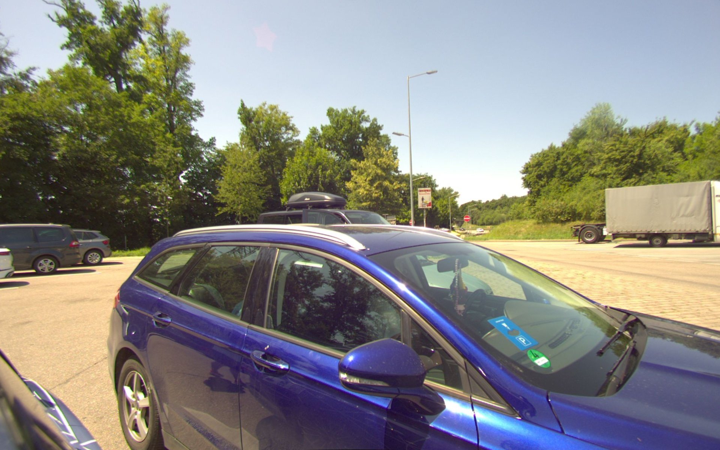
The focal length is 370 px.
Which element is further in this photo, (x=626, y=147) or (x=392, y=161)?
(x=626, y=147)

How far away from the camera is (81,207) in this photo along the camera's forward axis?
957 inches

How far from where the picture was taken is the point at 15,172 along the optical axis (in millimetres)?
21196

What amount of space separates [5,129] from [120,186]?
6.35 m

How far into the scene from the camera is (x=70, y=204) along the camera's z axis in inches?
921

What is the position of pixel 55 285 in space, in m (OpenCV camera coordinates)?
(-8.20, 1.65, 10.25)

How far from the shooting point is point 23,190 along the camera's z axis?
70.9 ft

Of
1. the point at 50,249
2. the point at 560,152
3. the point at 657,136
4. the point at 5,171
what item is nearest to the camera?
the point at 50,249

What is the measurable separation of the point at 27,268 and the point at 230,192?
68.7 ft

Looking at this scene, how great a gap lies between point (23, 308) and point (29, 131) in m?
20.8

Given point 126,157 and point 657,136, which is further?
point 657,136

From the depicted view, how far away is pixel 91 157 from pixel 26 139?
335 centimetres

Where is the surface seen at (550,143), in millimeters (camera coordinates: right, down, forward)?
(25223, -10010, 48076)

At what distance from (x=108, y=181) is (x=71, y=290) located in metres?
21.3

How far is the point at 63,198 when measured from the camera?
24.5 metres

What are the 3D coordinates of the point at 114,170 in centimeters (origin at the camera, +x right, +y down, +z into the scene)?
(-1696, -363, 2644)

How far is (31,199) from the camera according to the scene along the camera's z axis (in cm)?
2165

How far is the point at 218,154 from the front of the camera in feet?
157

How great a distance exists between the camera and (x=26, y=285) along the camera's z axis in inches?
407

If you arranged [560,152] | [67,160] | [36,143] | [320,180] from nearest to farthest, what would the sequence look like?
[36,143], [67,160], [320,180], [560,152]

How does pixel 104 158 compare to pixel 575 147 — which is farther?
pixel 575 147

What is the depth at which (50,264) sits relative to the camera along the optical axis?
12.8 meters

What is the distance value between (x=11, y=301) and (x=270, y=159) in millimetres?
38034
